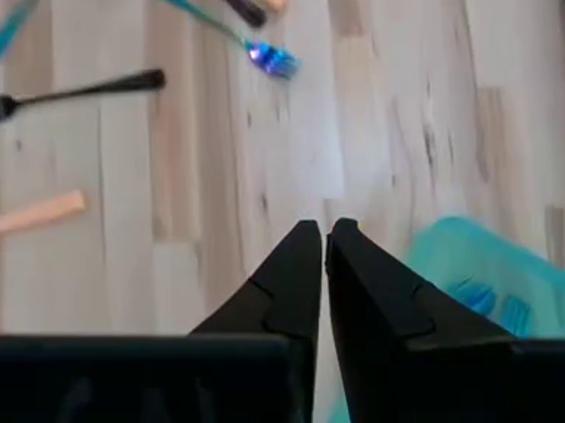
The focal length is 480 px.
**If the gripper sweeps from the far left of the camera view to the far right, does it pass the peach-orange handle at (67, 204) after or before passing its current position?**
before

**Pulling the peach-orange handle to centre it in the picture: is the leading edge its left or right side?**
right

